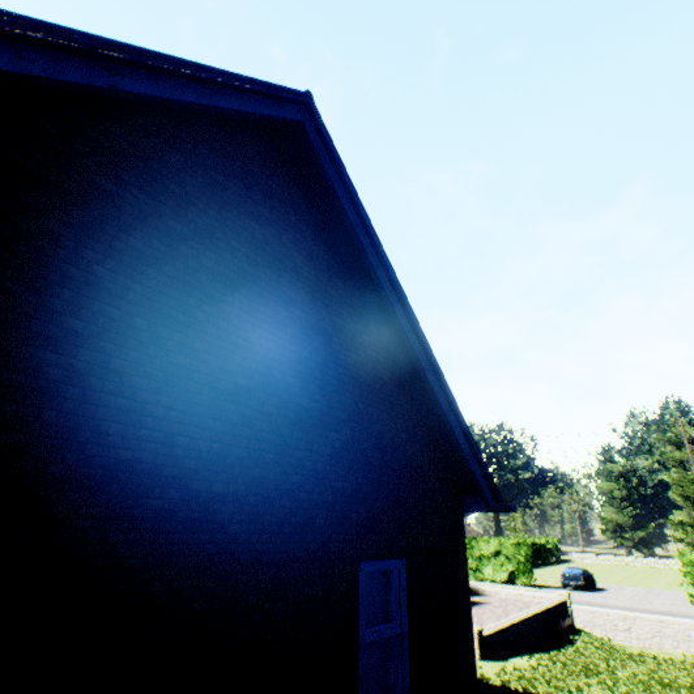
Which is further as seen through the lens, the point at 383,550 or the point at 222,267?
the point at 383,550

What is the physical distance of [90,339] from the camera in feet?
9.84

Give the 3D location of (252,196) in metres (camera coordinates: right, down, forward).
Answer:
(-1.09, -1.74, 4.76)

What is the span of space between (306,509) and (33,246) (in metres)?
3.35

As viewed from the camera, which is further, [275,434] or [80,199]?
[275,434]

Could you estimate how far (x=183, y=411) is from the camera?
348 centimetres

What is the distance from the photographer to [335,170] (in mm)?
5378

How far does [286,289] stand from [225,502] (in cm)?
242

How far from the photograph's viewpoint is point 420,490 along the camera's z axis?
251 inches

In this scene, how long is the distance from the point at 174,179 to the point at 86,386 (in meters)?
2.13

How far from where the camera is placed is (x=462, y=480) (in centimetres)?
736

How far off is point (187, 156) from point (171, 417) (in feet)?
8.53

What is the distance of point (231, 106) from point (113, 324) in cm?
245

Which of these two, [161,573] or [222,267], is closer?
[161,573]

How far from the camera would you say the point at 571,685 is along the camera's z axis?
30.3 ft

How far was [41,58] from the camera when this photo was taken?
2.61 meters

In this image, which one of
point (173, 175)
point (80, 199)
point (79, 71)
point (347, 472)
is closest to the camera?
point (79, 71)

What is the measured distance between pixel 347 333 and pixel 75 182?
11.5 ft

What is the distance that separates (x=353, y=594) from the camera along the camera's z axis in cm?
470

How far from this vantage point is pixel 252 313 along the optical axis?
172 inches

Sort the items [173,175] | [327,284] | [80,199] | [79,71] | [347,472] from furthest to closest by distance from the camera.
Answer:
1. [327,284]
2. [347,472]
3. [173,175]
4. [80,199]
5. [79,71]

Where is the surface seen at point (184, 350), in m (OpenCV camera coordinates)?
(-1.42, 0.03, 3.62)

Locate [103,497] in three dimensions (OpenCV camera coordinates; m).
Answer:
(-1.68, 1.04, 2.86)
